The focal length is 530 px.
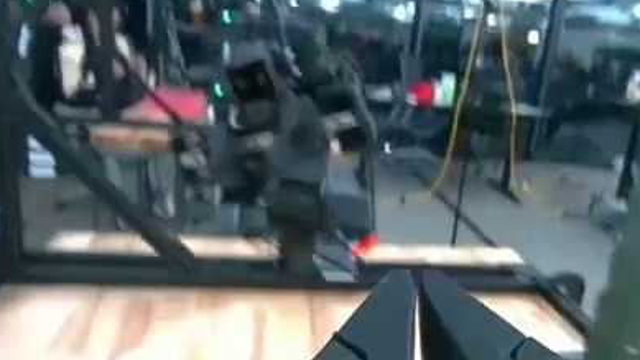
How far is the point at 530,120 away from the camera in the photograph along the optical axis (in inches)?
186.60

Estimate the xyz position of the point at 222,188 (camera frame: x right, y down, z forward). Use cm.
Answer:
(-8.7, 0.8, 50.3)

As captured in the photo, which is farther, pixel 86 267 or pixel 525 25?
pixel 525 25

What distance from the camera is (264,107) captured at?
0.51 meters

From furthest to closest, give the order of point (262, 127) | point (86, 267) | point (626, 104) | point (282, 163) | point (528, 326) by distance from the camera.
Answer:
point (626, 104) → point (86, 267) → point (528, 326) → point (262, 127) → point (282, 163)

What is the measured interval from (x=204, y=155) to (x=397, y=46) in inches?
169.66

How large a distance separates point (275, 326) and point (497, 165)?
4.49 meters

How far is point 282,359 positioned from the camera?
0.57 metres

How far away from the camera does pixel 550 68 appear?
4.68 metres

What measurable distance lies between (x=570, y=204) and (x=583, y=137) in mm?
687

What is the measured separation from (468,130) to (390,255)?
3.94m

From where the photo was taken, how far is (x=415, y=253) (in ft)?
2.81

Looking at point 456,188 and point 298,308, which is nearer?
point 298,308

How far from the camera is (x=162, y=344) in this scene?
584 mm

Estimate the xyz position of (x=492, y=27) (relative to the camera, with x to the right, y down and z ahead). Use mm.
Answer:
(1507, -1328, 4591)

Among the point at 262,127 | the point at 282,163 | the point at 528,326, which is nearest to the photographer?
the point at 282,163

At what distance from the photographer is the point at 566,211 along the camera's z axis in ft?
14.16

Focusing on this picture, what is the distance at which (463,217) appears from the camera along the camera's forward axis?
152.19 inches

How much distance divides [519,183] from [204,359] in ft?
15.20

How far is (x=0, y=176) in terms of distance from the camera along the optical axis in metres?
0.66

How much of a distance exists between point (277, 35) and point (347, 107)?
10.8cm

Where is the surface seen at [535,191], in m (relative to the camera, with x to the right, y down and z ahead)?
(1.968, 0.103, 4.714)
